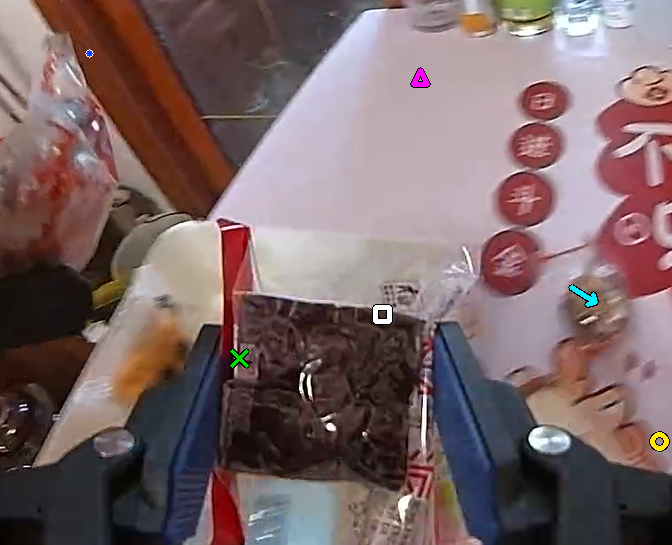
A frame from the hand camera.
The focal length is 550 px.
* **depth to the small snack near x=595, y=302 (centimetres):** 34.8
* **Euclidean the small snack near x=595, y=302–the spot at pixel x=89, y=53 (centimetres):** 113.8
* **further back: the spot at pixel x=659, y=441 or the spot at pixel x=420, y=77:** spot at pixel x=420, y=77
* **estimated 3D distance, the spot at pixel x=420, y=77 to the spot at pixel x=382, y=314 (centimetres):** 54.1
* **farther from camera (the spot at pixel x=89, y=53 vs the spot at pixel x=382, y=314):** spot at pixel x=89, y=53
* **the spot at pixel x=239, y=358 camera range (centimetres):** 11.5
